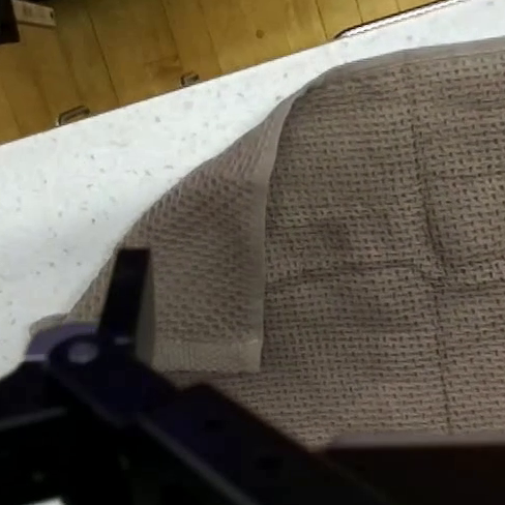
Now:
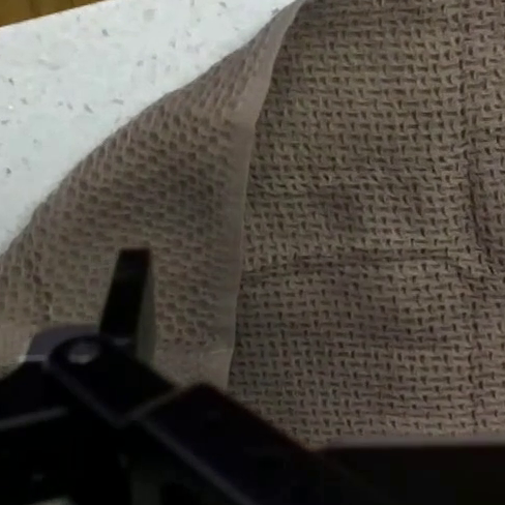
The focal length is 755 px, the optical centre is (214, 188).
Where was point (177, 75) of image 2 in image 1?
[211, 146]
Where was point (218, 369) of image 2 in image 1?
[253, 355]
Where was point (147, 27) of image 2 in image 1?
[187, 113]
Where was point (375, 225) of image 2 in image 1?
[359, 244]
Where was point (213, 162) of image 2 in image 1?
[240, 209]
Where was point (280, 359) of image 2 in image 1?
[297, 346]
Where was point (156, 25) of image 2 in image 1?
[194, 112]
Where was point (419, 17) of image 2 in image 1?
[380, 97]
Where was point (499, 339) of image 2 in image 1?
[456, 322]
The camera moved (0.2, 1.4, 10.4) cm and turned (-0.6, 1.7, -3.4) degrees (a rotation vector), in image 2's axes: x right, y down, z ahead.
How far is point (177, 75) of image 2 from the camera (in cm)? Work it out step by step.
In image 1: (211, 146)
Lens distortion: small
Without the rotation = (211, 146) rotated by (0.6, -1.7, 3.4) degrees = (191, 137)
Parallax in y = 137 - 75 = 62 px
Pixels from centre = 137 - 188 = -51 px
Depth = (focal length × move down - pixels from centre × move ahead) / parallax = (755 × 1.4 - (-51) × 10.4) / 62 = (1057 - (-530.4)) / 62 = 1587.4 / 62 = 25.6 cm
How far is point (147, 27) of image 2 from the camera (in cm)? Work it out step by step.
In image 1: (187, 113)
Lens distortion: small
Without the rotation = (187, 113) rotated by (0.6, -1.7, 3.4) degrees = (169, 103)
Parallax in y = 103 - 27 = 76 px
Pixels from centre = 103 - 188 = -85 px
Depth = (focal length × move down - pixels from centre × move ahead) / parallax = (755 × 1.4 - (-85) × 10.4) / 76 = (1057 - (-884)) / 76 = 1941 / 76 = 25.5 cm
